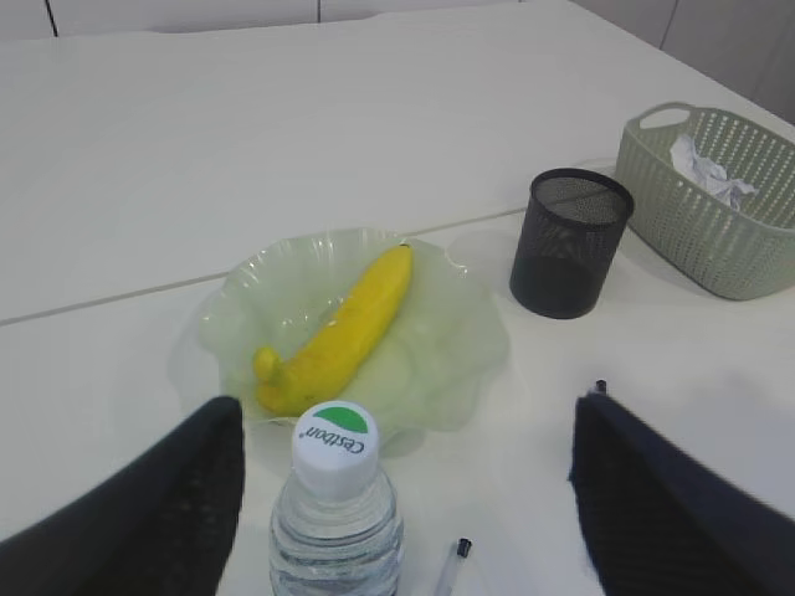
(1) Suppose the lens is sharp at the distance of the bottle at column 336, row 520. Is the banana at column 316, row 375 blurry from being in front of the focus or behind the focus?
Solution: Behind the focus
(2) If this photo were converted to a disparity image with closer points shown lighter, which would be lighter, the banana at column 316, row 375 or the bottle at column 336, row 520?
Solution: The bottle
